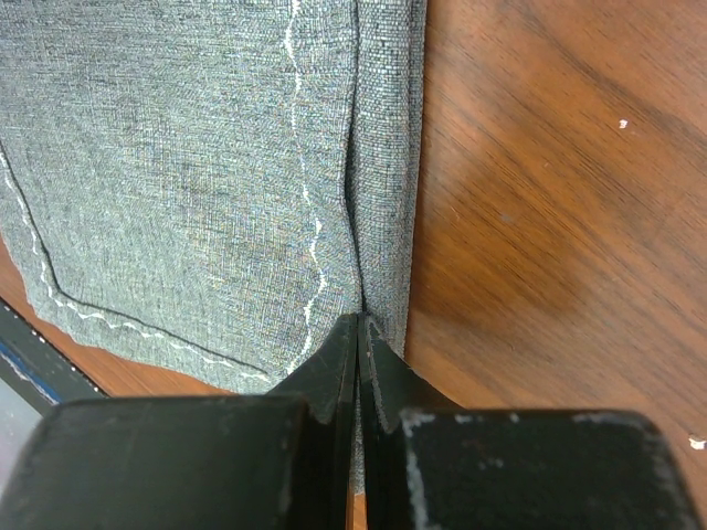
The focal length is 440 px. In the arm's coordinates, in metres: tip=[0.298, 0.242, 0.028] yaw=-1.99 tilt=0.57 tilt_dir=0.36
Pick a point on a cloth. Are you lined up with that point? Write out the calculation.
Cloth: pixel (210, 159)
Where the gripper would land: (376, 301)
Offset right in the picture ~ -0.065 m
Offset up in the picture ~ 0.048 m
Picture right, in the arm's axes = (cos(yaw), sin(yaw)) = (cos(-1.99), sin(-1.99)) = (-0.407, -0.913)
Picture up, in the arm's axes = (-sin(yaw), cos(yaw)) = (0.913, -0.407)
Move = offset right * picture right + offset up * picture up = -0.065 * (-0.407, -0.913) + 0.048 * (0.913, -0.407) = (0.070, 0.040) m
Goal = tip + move = (0.298, 0.242) + (0.070, 0.040) = (0.368, 0.282) m
Length of the move = sqrt(0.070**2 + 0.040**2) = 0.081 m
Lined up (within 0.02 m)? 0.081 >= 0.02, so no
